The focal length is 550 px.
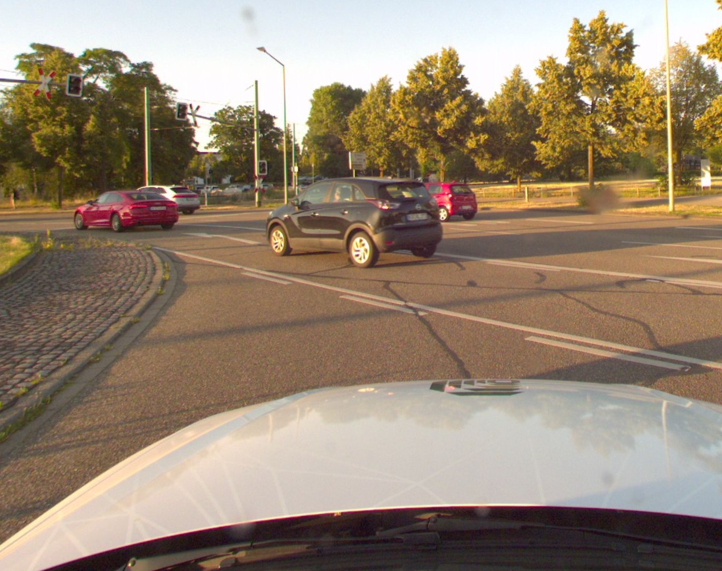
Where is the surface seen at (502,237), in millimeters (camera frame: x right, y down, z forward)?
(3670, -1163, 13933)

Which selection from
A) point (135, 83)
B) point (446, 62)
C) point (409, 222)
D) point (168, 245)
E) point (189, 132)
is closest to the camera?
point (409, 222)

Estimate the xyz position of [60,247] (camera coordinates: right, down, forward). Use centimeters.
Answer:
(-679, -101, 1451)

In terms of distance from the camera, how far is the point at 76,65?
47.0m

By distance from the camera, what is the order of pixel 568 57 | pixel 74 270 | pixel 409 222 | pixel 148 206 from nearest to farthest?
pixel 409 222
pixel 74 270
pixel 148 206
pixel 568 57

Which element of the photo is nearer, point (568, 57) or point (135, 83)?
point (568, 57)

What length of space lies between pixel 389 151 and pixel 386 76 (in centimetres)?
657

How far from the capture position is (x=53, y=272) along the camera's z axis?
1045 centimetres

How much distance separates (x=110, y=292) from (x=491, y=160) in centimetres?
2784

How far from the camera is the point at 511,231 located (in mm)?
15202

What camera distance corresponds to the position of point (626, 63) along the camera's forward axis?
895 inches

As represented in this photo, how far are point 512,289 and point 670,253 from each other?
191 inches

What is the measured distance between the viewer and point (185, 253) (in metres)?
13.0

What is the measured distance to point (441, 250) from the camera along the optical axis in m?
10.7

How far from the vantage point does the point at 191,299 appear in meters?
7.83

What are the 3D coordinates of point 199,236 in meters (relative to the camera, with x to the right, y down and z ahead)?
(-4.55, -1.50, 17.39)

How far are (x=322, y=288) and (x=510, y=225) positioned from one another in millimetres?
11357

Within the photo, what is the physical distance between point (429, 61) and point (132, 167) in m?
41.0

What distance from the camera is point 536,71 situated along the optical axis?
23233 mm

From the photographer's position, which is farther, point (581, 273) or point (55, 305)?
point (581, 273)

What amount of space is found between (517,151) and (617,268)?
3000cm

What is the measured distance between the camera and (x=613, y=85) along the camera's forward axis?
22.6 metres

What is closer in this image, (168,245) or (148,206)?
(168,245)
